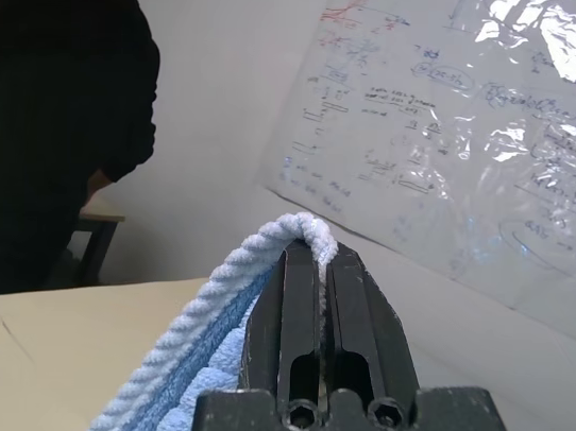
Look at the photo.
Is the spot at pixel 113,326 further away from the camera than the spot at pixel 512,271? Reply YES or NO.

NO

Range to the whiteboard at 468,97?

Maybe 124.3 centimetres.

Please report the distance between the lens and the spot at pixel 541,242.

115.3 centimetres.

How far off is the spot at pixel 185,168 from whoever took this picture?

183.7 centimetres or so.

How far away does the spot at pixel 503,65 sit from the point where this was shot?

Approximately 119.6 centimetres.

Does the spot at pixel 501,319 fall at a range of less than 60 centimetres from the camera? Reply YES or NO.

NO

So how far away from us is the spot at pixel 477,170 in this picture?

The spot at pixel 477,170 sits about 123.1 centimetres away.

